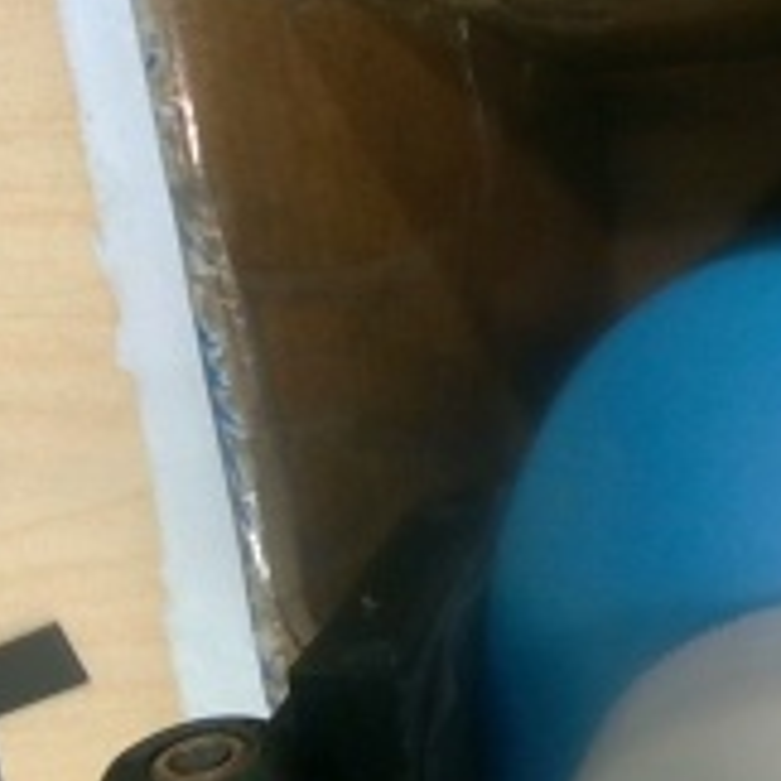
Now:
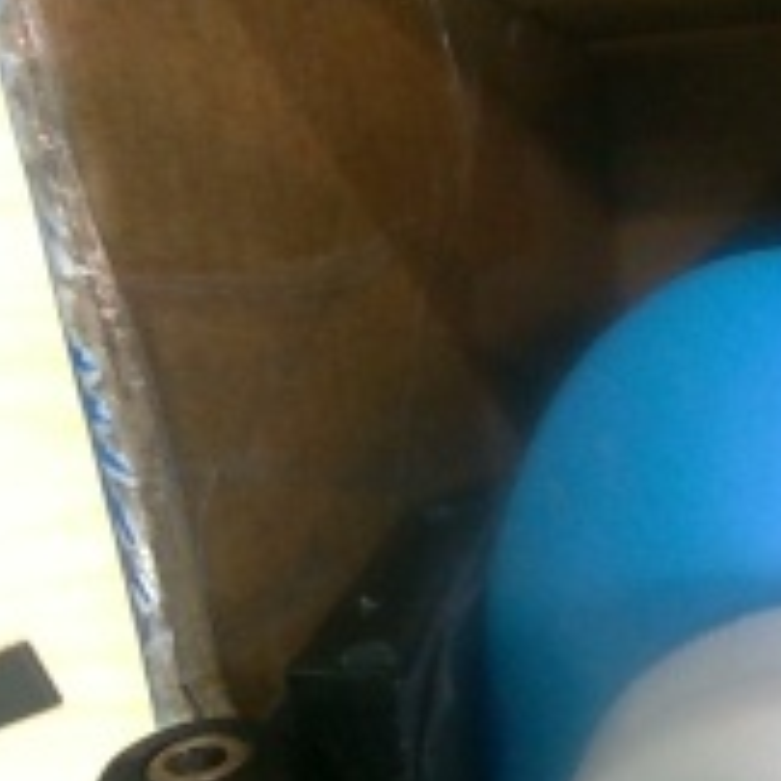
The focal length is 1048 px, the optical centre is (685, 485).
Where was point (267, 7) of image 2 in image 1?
[339, 61]
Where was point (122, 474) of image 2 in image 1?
[235, 429]
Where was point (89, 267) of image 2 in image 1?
[217, 268]
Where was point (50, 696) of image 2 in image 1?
[78, 674]
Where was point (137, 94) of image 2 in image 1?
[250, 134]
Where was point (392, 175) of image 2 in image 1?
[430, 196]
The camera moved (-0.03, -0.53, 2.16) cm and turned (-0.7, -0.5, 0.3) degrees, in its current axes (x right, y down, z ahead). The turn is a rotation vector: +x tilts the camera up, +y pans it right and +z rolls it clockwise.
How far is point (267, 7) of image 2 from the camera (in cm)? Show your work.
Same point in image 1: (339, 61)
Lens distortion: small
With the camera's turn undone = (339, 61) rotated by (0.7, 0.5, -0.3) degrees = (345, 49)
Shift in x = 345 - 267 = 78 px
Pixels from centre = 345 - 685 = -340 px
Depth = (focal length * move right - pixels from centre * move ahead) / shift = (1048 * (-0.03) - (-340) * 2.16) / 78 = (-31.44 - (-734.4)) / 78 = 702.96 / 78 = 9.0 cm
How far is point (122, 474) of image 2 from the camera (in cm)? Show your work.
Same point in image 1: (235, 429)
Lens distortion: small
With the camera's turn undone = (235, 429) rotated by (0.7, 0.5, -0.3) degrees = (245, 419)
Shift in x = 245 - 122 = 123 px
Pixels from centre = 245 - 685 = -440 px
Depth = (focal length * move right - pixels from centre * move ahead) / shift = (1048 * (-0.03) - (-440) * 2.16) / 123 = (-31.44 - (-950.4)) / 123 = 918.96 / 123 = 7.5 cm
